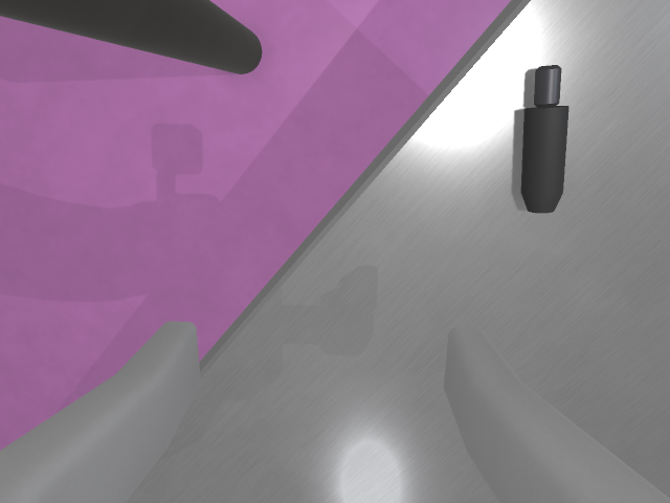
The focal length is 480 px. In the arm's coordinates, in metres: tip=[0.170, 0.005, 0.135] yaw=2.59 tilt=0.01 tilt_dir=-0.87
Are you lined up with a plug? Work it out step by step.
Plug: pixel (544, 144)
Spot straight below the gripper: (331, 255)
Offset right in the image ≈ 0.075 m
Offset up in the image ≈ 0.048 m
Image right, in the arm's axes = (cos(yaw), sin(yaw)) = (cos(2.59), sin(2.59)) = (-0.852, 0.524)
Image up, in the arm's axes = (-sin(yaw), cos(yaw)) = (-0.524, -0.852)
Move = offset right × image right + offset up × image up = 0.075 × (-0.852, 0.524) + 0.048 × (-0.524, -0.852) = (-0.089, -0.002) m
New position = tip + move = (0.170, 0.005) + (-0.089, -0.002) = (0.081, 0.003) m
Distance to move = √((-0.089)² + (-0.002)²) = 0.089 m
Lined up (within 0.02 m)? 0.089 ≥ 0.02, so no
